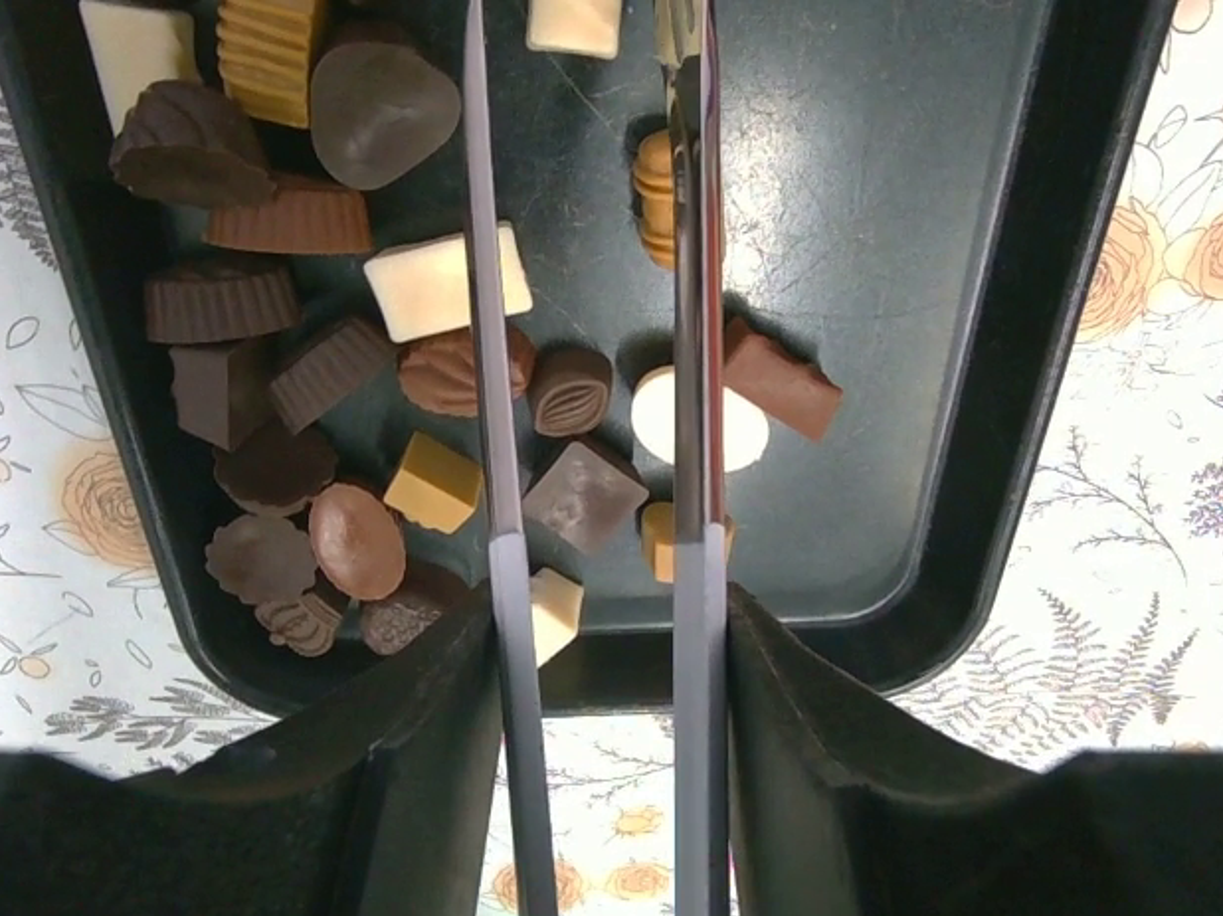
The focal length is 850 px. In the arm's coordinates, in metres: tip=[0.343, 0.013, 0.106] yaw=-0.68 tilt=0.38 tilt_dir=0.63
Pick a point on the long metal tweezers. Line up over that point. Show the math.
Long metal tweezers: at (507, 545)
Spot straight below the gripper: (584, 400)
Offset right in the image ≈ -0.017 m
Offset up in the image ≈ 0.021 m, ignoring height (the point only appears below the landing spot because of the viewpoint)
Image right, in the arm's axes = (cos(yaw), sin(yaw)) = (cos(-0.68), sin(-0.68)) = (0.778, -0.629)
Image up, in the arm's axes = (-sin(yaw), cos(yaw)) = (0.629, 0.778)
Move = offset right × image right + offset up × image up = -0.017 × (0.778, -0.629) + 0.021 × (0.629, 0.778) = (0.000, 0.027) m
Target = tip + move = (0.343, 0.013) + (0.000, 0.027) = (0.343, 0.040) m
Length of the move = √(0.000² + 0.027²) = 0.027 m
Already lined up (within 0.02 m)? 0.027 ≥ 0.02, so no
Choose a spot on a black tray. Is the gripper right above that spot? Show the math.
Black tray: at (933, 117)
Spot straight below the gripper: (584, 400)
Offset right in the image ≈ 0.087 m
Offset up in the image ≈ 0.068 m
Image right, in the arm's axes = (cos(yaw), sin(yaw)) = (cos(-0.68), sin(-0.68)) = (0.778, -0.629)
Image up, in the arm's axes = (-sin(yaw), cos(yaw)) = (0.629, 0.778)
Move = offset right × image right + offset up × image up = 0.087 × (0.778, -0.629) + 0.068 × (0.629, 0.778) = (0.110, -0.002) m
Target = tip + move = (0.343, 0.013) + (0.110, -0.002) = (0.453, 0.011) m
Length of the move = √(0.110² + (-0.002)²) = 0.110 m
Lined up (within 0.02 m)? 0.110 ≥ 0.02, so no
